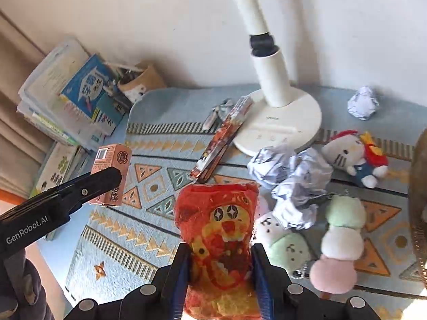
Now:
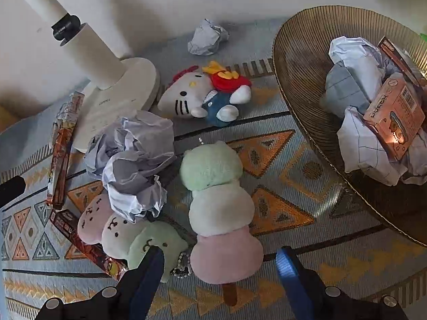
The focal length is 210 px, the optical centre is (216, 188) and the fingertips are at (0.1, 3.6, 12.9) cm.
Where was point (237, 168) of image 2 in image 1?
[363, 222]
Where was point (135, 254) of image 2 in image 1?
[277, 250]
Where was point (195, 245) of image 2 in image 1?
[318, 260]
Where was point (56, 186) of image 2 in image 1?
[207, 166]
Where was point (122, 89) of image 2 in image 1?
[291, 115]
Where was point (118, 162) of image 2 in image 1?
[297, 185]
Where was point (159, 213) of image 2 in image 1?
[303, 229]
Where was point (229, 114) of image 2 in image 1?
[372, 184]
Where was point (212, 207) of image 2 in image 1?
[339, 240]
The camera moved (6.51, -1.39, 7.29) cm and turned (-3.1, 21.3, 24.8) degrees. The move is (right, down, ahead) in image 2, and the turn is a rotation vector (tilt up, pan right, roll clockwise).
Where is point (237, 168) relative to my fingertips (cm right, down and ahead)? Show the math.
In image 1: (363, 222)
Lens distortion: too large to triangulate
Depth by eye ≈ 15.4 cm
Right of the camera = (x - centre x) · depth / focal length = (237 - 216) · 15.4 / 210 = 1.5 cm
Down from the camera = (y - centre y) · depth / focal length = (168 - 188) · 15.4 / 210 = -1.5 cm
From the fingertips = (right, down, depth) - fingertips = (1.5, -1.5, 15.4) - (0.1, 3.6, 12.9) = (1.4, -5.1, 2.5) cm
Between the fingers? no
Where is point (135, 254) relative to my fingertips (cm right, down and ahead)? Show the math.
In image 1: (277, 250)
Lens distortion: too large to triangulate
Depth by eye ≈ 15.2 cm
Right of the camera ≈ -6.5 cm
Down from the camera ≈ 5.3 cm
From the fingertips = (right, down, depth) - fingertips = (-6.5, 5.3, 15.2) - (0.1, 3.6, 12.9) = (-6.6, 1.7, 2.3) cm
Between the fingers? no
